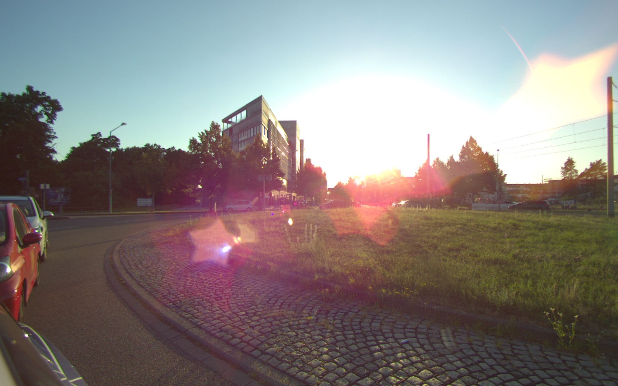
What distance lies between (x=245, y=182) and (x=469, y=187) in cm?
4775

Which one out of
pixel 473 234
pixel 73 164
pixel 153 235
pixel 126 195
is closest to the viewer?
pixel 473 234

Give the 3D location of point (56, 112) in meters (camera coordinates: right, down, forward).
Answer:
(-32.31, -10.12, 41.92)

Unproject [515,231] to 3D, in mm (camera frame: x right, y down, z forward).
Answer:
(6744, 1238, 10270)

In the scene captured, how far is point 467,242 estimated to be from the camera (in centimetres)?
781

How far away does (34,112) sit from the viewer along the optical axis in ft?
134

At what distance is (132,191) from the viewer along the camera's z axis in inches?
2845

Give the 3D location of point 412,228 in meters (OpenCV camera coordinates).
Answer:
(3.77, 1.23, 11.18)

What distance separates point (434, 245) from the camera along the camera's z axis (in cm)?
773

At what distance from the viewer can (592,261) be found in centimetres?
556

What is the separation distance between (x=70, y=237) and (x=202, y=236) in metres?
6.59

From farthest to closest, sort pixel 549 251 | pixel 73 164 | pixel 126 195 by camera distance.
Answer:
pixel 126 195 → pixel 73 164 → pixel 549 251

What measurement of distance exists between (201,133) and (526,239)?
154ft

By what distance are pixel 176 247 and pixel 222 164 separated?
40599 millimetres

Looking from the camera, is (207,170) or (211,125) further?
(211,125)

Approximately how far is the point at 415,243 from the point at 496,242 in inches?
82.9

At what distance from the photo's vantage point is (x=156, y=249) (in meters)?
8.76

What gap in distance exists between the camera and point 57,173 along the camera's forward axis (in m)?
48.9

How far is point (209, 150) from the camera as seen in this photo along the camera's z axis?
158 ft

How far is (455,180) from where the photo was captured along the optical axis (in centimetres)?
6989

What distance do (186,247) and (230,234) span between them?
73.7 inches

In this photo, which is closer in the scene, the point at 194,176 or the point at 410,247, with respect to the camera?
the point at 410,247
